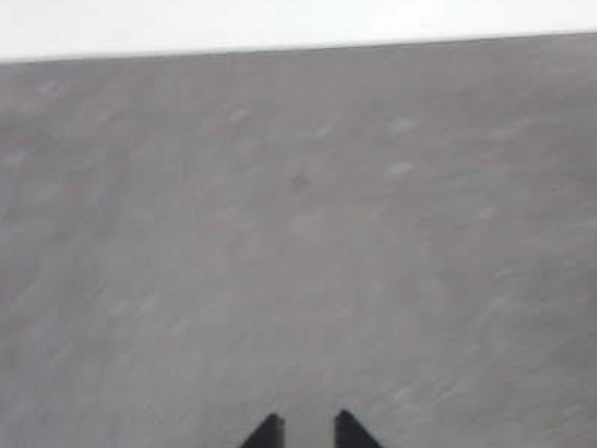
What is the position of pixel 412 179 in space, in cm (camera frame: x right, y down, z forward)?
(8.1, -3.1, 48.7)

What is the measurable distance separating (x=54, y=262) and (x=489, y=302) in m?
0.255

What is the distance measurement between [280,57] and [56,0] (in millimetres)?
217

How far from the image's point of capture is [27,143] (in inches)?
21.47

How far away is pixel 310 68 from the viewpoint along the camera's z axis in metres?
0.674

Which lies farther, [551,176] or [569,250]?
[551,176]

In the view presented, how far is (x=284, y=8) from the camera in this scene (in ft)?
2.275

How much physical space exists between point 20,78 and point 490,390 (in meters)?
0.538

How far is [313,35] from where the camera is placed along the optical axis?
710mm

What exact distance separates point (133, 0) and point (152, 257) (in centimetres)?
35.7

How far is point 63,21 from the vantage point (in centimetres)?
67.7

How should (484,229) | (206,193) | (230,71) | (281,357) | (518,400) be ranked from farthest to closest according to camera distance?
1. (230,71)
2. (206,193)
3. (484,229)
4. (281,357)
5. (518,400)

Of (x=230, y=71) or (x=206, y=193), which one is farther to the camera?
(x=230, y=71)

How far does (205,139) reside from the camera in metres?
0.547

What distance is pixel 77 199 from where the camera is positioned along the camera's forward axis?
1.554ft

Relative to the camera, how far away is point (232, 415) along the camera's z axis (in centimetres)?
30.8

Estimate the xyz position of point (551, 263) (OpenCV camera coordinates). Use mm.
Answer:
(149, 24, 401)

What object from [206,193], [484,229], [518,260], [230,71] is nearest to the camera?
[518,260]

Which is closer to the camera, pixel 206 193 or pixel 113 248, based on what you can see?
pixel 113 248

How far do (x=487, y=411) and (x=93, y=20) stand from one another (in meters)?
0.546

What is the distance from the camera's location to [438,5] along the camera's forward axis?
709 mm

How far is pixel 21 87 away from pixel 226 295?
0.376 m

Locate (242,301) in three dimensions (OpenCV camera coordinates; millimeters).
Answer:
(-31, 43, 377)
